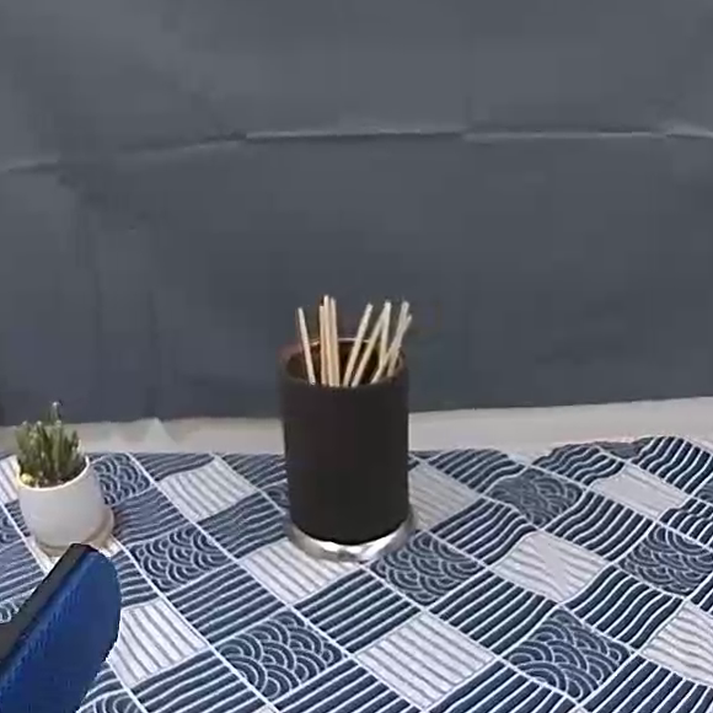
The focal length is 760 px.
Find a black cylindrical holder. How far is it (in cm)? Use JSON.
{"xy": [343, 433], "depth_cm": 58.7}
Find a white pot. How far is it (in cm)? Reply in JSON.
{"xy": [63, 516], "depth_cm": 59.9}
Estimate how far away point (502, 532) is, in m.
0.659
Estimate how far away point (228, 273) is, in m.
0.767
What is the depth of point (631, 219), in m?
0.763
